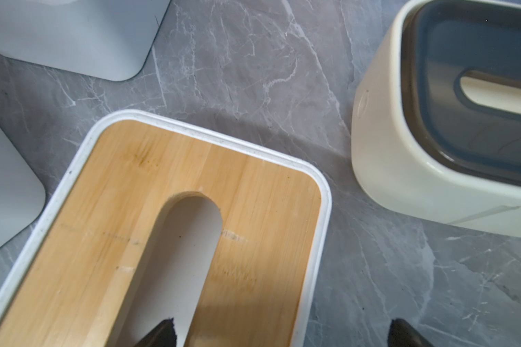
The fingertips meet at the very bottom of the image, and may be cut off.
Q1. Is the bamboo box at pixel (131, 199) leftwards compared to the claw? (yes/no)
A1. yes

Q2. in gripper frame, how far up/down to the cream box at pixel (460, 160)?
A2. For the arm to point straight at the cream box at pixel (460, 160), its up/down shift in the gripper frame is 54 millimeters up.

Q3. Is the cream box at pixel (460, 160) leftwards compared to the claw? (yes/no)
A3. no

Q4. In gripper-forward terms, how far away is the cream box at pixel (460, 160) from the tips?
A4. The axial distance from the jaws to the cream box at pixel (460, 160) is 47 millimeters.

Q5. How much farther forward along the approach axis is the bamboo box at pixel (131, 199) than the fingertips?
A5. Counting only the direction the gripper points, the bamboo box at pixel (131, 199) is ahead of the jaw tips by 36 millimeters.

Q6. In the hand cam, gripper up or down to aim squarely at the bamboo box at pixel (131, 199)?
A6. In the camera picture, the jaws need to travel toward the bamboo box at pixel (131, 199) by going up.

